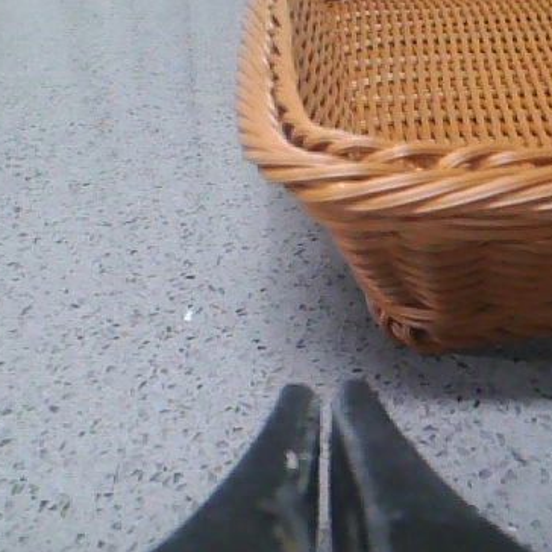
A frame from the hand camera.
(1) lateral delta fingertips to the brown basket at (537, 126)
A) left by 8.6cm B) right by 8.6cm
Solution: B
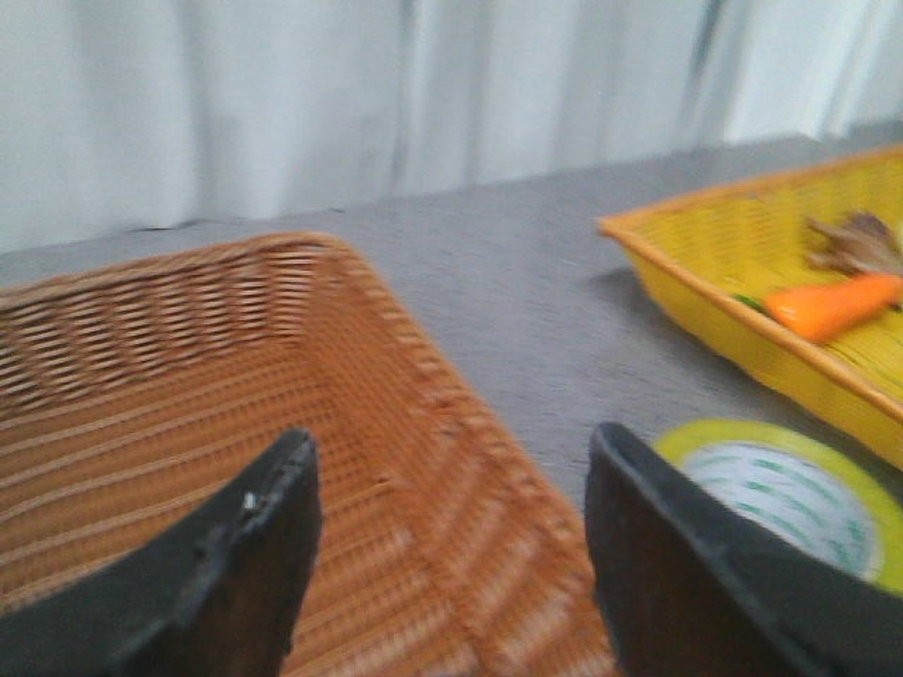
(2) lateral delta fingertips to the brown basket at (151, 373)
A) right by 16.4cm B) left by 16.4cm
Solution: B
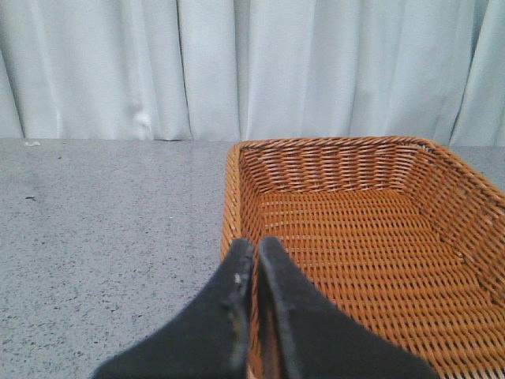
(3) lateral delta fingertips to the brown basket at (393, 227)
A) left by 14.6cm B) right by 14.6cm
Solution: B
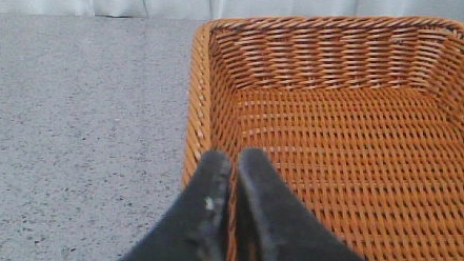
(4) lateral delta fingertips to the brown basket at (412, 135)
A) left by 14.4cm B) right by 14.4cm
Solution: B
